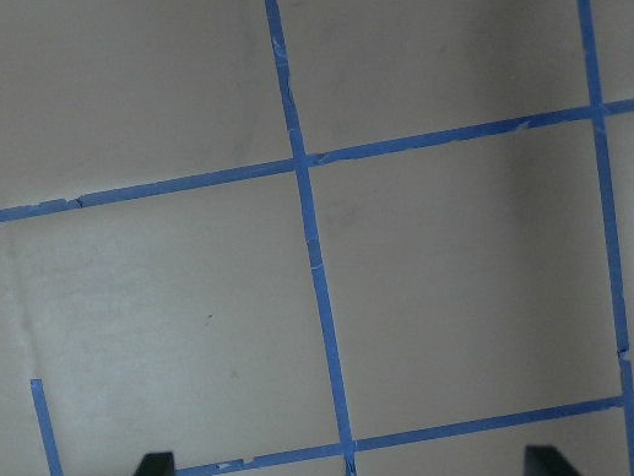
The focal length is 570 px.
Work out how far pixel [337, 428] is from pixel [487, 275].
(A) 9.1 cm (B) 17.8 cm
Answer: B
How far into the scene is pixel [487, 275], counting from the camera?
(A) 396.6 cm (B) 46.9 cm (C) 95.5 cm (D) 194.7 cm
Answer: B
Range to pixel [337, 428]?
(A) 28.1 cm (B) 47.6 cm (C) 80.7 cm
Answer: B
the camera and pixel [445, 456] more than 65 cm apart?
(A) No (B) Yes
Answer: A
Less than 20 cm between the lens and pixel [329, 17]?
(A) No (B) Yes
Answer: A
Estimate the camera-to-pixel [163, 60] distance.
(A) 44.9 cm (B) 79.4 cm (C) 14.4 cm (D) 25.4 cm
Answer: A
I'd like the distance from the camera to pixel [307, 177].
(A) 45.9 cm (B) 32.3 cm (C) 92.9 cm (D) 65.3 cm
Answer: A
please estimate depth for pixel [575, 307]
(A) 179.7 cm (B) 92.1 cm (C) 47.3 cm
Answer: C
